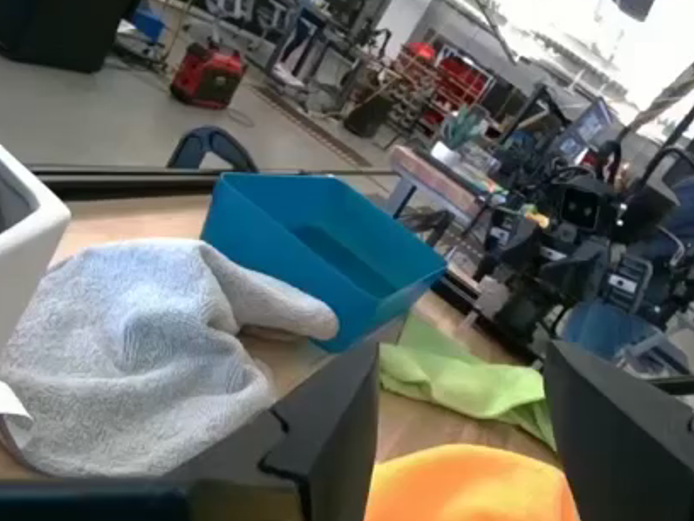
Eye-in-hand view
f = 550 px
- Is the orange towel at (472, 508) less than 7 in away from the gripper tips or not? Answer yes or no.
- No.
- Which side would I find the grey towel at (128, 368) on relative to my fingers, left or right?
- Hmm, left.
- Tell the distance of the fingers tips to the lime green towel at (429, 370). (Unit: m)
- Around 0.422 m to the lime green towel at (429, 370).
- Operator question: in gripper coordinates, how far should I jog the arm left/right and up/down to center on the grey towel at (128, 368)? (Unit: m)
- The in-plane displacement from the gripper axis to the grey towel at (128, 368) amounts to 0.178 m left and 0.103 m down.
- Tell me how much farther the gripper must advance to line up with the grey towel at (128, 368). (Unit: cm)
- 17.9 cm.
